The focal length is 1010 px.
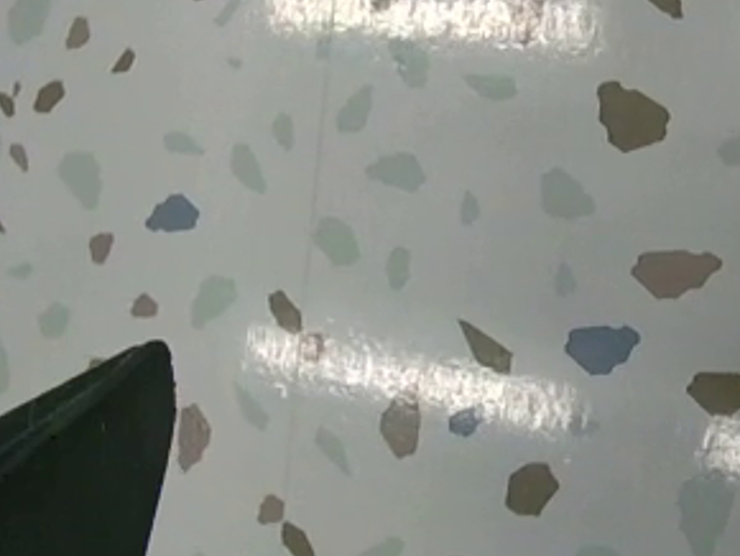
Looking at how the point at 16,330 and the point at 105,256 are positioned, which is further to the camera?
the point at 16,330

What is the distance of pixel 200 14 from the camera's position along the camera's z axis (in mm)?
294

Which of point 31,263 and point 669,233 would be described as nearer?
point 669,233

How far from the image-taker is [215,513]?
12.07 inches

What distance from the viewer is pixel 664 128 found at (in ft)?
0.759

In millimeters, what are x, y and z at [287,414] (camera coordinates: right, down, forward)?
(-23, 39, 291)

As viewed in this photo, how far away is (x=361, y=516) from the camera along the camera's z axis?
28.2cm

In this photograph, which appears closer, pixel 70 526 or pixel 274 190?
pixel 70 526

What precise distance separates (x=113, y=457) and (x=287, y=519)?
0.569 ft

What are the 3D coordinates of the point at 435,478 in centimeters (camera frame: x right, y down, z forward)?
(1.8, 5.3, 26.9)

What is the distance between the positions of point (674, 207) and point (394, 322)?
8.1cm

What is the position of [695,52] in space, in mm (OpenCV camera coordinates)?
(76, -53, 226)

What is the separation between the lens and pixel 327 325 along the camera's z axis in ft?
0.924

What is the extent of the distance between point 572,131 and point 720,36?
4.1cm

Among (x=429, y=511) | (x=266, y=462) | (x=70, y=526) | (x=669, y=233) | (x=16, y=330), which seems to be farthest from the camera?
(x=16, y=330)

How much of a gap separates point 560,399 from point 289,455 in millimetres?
84

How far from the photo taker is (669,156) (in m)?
0.231

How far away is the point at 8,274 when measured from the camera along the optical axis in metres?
0.340

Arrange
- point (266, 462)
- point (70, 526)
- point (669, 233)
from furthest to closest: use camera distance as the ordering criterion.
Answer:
point (266, 462), point (669, 233), point (70, 526)

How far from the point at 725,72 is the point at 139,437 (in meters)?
0.157

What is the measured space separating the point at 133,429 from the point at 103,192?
196 millimetres

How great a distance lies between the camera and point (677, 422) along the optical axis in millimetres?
236

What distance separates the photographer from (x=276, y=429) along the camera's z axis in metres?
0.293
